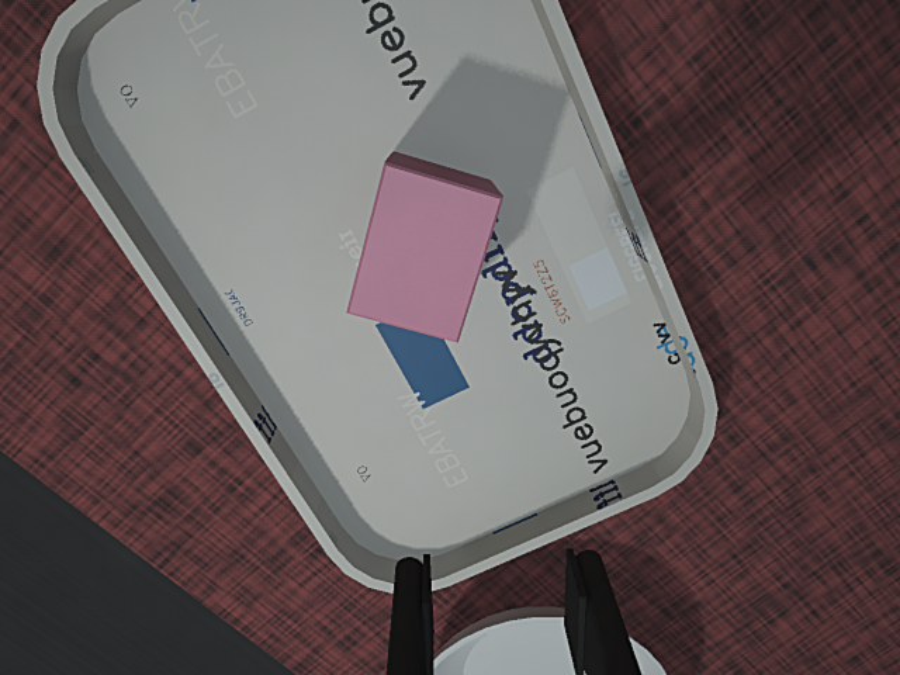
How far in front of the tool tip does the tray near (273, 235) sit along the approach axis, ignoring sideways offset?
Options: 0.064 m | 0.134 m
0.134 m
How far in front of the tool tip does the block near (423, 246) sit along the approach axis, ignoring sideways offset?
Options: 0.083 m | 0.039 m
0.083 m
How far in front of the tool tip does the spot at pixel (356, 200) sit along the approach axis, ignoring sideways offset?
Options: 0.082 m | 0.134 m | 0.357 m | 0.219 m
0.134 m
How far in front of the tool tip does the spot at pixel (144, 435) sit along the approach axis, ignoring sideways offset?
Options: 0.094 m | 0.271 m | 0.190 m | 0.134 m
0.134 m
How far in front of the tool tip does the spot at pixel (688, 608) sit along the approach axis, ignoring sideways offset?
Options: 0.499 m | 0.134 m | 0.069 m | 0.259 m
0.134 m
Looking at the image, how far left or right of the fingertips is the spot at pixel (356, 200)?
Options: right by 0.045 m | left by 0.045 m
left by 0.045 m
